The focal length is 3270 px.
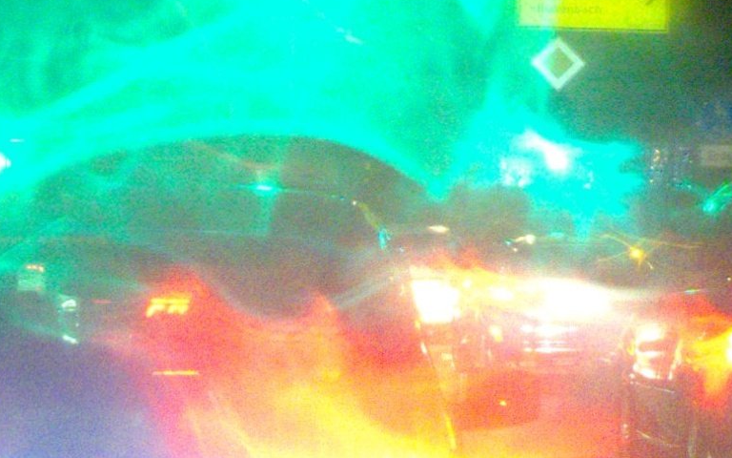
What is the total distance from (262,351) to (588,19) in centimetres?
4327

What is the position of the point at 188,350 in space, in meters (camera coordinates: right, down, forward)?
(-0.29, 0.20, 5.33)

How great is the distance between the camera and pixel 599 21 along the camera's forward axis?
4833 cm

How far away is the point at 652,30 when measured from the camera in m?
48.4

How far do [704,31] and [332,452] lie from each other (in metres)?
43.6

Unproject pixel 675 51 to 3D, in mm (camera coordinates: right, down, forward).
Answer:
(4580, -2615, 48432)

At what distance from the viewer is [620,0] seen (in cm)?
4833

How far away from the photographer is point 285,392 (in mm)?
5340

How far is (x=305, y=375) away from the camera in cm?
531

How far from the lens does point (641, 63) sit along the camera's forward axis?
48455mm

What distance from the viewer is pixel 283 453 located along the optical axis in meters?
5.29

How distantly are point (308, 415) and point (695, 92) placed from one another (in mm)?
43490

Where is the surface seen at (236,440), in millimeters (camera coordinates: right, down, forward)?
(-210, 342, 5305)

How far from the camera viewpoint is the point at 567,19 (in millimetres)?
48337

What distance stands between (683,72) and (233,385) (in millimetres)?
43551

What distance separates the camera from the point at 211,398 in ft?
17.4
